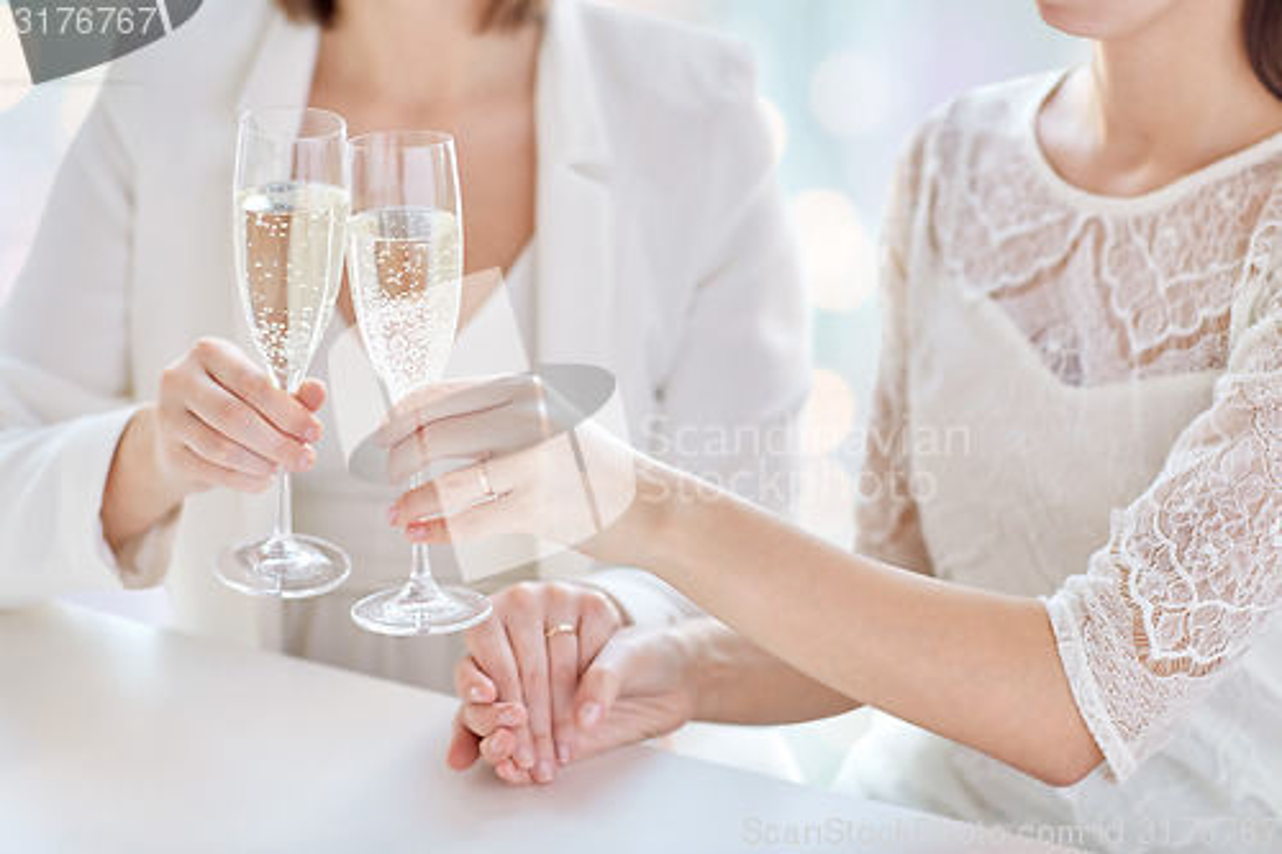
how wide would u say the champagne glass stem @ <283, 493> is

0.9 centimetres.

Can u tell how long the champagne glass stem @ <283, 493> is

8.6 centimetres.

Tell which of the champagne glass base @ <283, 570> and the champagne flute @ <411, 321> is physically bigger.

The champagne flute.

